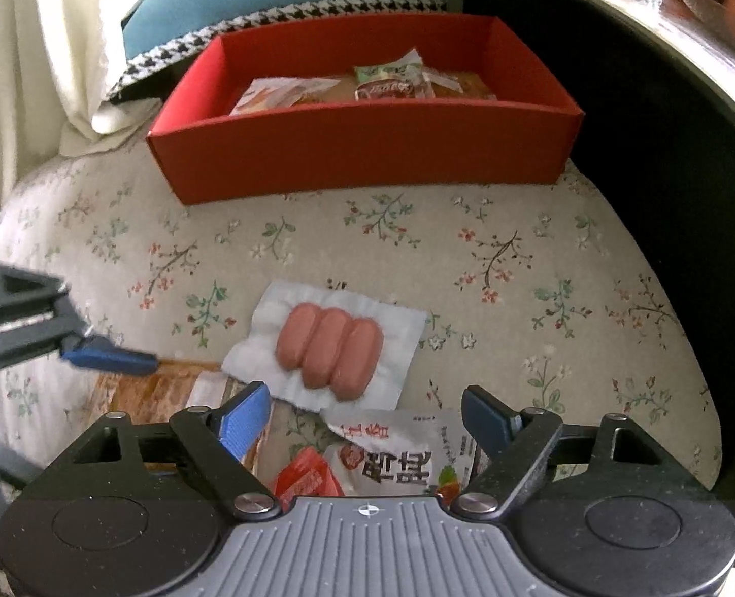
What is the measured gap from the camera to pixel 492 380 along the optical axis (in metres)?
0.196

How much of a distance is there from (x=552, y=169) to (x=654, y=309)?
12.4 centimetres

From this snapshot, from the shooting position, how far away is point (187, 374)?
196mm

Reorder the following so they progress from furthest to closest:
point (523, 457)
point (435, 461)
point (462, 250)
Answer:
point (462, 250), point (435, 461), point (523, 457)

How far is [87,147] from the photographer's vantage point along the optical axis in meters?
0.311

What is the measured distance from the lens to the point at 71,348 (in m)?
0.131

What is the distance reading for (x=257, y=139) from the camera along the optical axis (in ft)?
0.697

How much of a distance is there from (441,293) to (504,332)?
4.3 centimetres

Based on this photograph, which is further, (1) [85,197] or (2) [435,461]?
(1) [85,197]

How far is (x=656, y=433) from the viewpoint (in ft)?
0.570

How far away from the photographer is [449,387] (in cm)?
19.5

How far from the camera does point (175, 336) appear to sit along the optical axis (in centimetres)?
20.8

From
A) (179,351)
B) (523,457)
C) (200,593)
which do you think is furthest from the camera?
(179,351)

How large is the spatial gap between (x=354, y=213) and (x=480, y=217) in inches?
3.33

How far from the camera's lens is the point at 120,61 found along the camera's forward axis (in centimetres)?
24.8

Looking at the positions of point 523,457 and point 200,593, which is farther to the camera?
point 523,457

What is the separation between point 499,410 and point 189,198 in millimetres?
249

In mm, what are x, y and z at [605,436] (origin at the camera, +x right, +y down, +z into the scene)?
(54, 31, 69)

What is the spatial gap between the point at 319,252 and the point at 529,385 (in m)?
0.148

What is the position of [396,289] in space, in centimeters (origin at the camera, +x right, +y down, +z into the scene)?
(1.7, -0.5, 22.0)

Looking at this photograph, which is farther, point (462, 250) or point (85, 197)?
point (85, 197)

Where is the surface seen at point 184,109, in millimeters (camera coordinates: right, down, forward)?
(-138, -143, 236)

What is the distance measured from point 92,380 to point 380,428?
185 millimetres
